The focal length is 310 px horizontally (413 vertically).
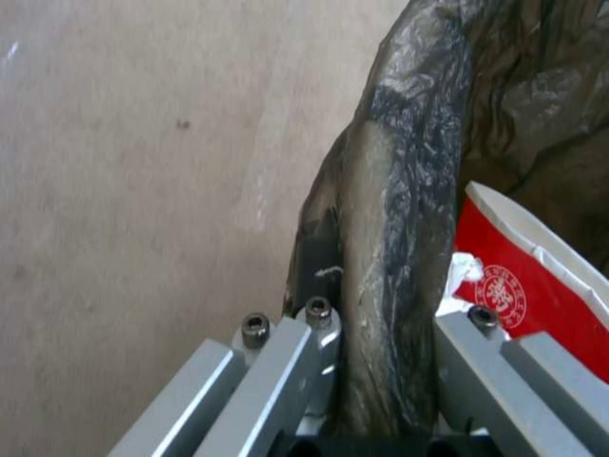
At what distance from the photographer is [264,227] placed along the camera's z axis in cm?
43.2

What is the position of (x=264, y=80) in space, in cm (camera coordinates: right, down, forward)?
(-7.2, -19.5, 53.3)

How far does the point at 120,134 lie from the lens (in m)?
0.443

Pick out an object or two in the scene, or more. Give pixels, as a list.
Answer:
- red-and-white carton (526,280)

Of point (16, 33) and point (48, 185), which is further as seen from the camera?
point (16, 33)

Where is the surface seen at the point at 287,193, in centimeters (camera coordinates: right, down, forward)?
(-2.7, -4.2, 46.0)

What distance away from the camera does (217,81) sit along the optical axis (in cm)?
51.3

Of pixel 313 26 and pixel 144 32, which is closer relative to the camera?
pixel 144 32

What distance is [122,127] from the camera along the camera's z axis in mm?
448

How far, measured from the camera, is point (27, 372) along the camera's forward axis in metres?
0.322

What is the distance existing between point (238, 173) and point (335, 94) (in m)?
0.216

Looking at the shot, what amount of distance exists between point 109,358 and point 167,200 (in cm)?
16.2

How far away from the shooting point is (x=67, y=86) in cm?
45.5

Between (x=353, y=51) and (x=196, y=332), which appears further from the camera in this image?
(x=353, y=51)

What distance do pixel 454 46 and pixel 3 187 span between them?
51.3cm

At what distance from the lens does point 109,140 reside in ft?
1.430

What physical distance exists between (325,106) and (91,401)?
44.9cm

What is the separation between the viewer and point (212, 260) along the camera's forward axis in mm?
401
